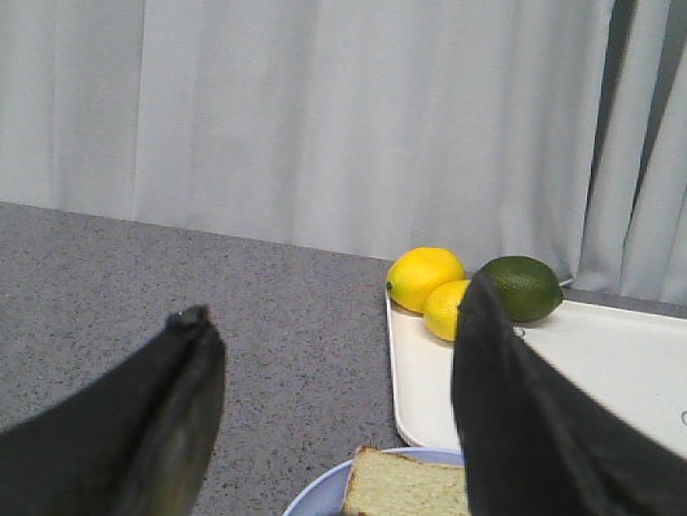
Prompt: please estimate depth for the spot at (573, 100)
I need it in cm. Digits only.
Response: 66

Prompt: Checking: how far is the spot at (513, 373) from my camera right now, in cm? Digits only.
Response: 10

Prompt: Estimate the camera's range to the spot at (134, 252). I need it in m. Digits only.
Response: 0.69

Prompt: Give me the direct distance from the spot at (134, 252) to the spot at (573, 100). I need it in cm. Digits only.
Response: 49

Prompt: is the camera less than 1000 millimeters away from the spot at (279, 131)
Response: yes

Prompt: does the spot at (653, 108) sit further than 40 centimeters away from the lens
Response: yes

